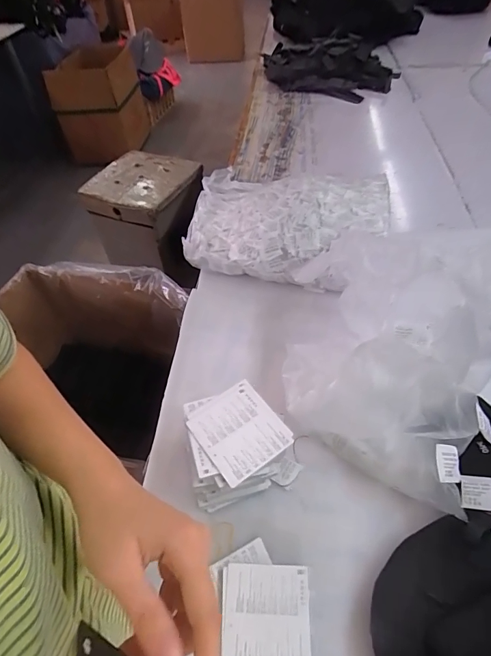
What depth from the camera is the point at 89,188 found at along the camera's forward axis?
1655 millimetres

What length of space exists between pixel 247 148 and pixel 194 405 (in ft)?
3.231

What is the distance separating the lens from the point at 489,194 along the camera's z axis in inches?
53.63

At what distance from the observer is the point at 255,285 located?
78.4 cm

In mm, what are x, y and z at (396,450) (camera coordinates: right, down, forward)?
(188, 153, 483)

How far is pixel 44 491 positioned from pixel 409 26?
1.985m

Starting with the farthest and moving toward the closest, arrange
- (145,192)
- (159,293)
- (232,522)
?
(145,192)
(159,293)
(232,522)

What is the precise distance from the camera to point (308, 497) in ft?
1.654

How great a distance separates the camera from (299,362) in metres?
0.534

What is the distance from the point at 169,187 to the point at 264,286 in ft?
3.359

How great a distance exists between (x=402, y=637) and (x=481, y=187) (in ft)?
4.701

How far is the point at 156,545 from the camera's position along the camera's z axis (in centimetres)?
22.5

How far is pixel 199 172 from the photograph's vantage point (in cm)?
172.9

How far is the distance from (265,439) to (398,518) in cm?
19.2

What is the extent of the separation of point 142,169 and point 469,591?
181.1cm

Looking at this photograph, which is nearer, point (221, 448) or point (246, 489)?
point (221, 448)

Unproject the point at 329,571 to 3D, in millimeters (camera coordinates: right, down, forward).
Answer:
(99, 285, 454)

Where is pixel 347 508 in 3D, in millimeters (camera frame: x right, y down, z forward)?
(129, 228, 491)

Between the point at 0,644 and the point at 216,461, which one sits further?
the point at 216,461

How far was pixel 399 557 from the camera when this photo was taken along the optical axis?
0.435m

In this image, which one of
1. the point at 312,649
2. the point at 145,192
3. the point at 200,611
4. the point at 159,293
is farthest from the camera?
the point at 145,192

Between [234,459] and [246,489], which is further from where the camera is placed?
[246,489]

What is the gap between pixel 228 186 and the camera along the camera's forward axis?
3.140 ft
